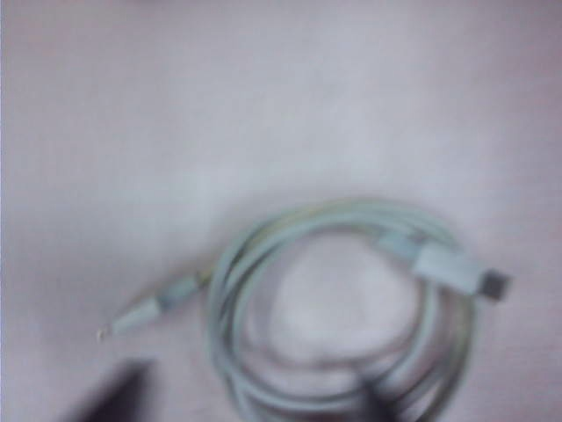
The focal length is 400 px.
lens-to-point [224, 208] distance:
12 cm.
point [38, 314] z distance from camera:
12 cm.
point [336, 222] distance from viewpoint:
12 cm.
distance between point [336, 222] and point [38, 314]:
9 cm.
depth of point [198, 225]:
12 cm.
